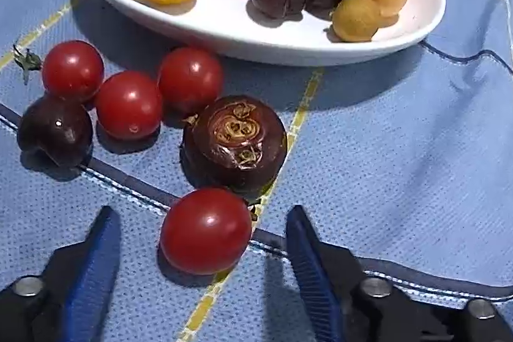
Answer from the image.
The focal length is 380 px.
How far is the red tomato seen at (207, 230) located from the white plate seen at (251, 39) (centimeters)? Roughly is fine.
8
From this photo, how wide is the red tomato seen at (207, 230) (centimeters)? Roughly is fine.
3
